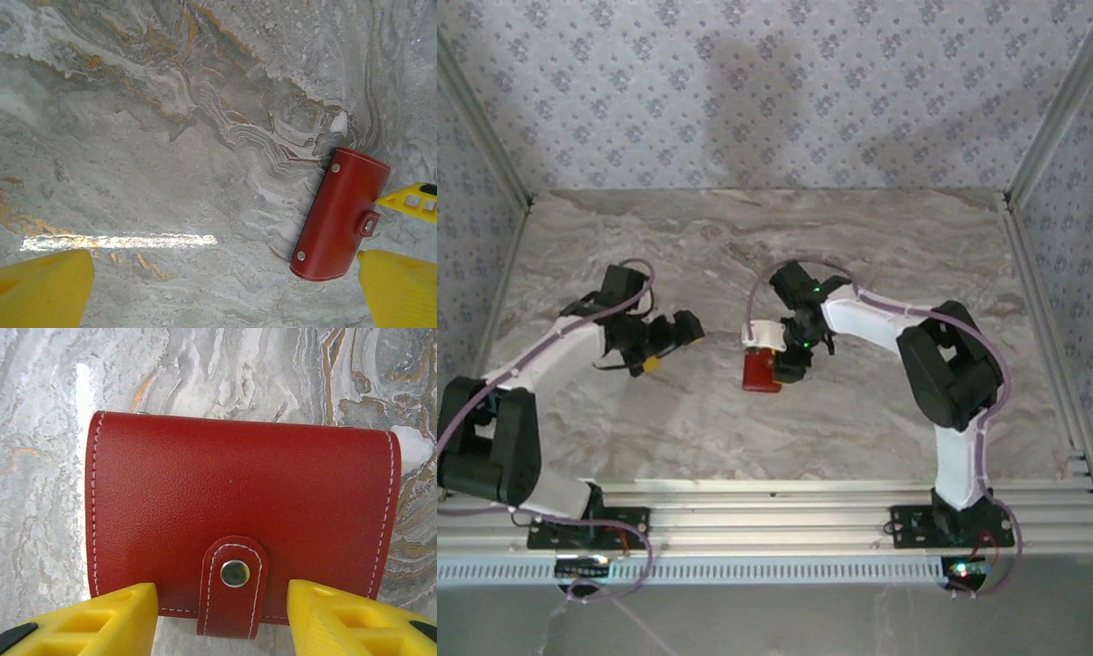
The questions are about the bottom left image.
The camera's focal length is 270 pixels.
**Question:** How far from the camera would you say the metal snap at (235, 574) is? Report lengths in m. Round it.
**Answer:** 0.09 meters

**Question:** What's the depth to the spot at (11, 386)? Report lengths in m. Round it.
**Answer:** 0.11 meters

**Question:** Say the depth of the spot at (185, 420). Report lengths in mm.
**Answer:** 92 millimeters

